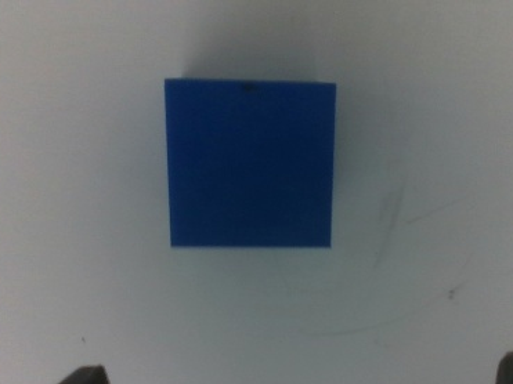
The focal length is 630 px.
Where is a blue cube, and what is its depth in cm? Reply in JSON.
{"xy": [249, 163], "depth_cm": 19.8}
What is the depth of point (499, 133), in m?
0.243
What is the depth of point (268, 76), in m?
0.234
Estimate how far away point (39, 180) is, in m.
0.237
